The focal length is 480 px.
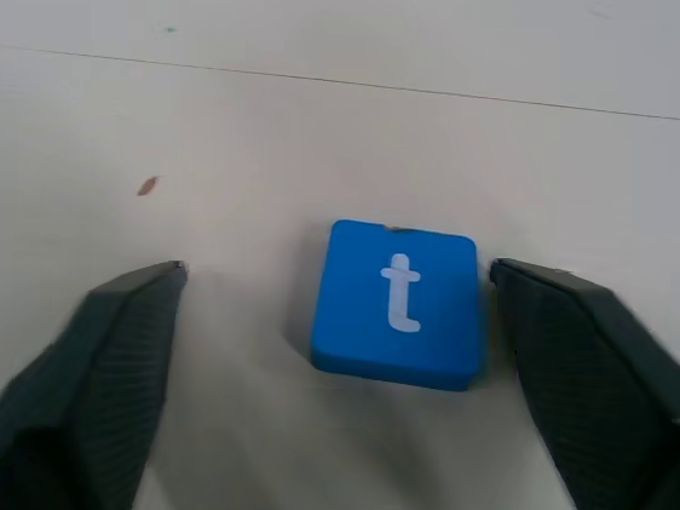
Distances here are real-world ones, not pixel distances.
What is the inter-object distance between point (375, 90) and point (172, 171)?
0.065 m

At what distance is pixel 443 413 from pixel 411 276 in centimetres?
2.7

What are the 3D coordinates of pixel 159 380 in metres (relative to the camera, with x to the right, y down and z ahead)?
(-0.029, 0.020, 0.075)

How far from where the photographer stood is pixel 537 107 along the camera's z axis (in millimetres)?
145

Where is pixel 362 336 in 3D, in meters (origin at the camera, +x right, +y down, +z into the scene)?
(0.004, 0.015, 0.089)

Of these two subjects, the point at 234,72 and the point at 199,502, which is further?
the point at 234,72

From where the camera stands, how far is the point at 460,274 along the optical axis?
0.098m

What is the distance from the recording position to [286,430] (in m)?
0.089

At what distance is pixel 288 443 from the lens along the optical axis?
8.7cm

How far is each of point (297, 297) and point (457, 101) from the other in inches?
3.17

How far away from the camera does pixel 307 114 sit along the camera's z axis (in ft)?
0.448

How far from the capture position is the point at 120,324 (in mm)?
66

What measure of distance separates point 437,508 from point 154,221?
8.4cm

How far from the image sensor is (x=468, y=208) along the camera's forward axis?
0.121m

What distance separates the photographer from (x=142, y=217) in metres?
0.111

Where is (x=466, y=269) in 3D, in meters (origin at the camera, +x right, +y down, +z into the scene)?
(0.025, 0.003, 0.099)

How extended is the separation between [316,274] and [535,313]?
0.047 meters

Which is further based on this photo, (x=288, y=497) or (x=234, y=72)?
(x=234, y=72)

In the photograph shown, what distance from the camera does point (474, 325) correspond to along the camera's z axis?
92 millimetres

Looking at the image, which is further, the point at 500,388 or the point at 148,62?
the point at 148,62

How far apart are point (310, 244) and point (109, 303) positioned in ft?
0.172
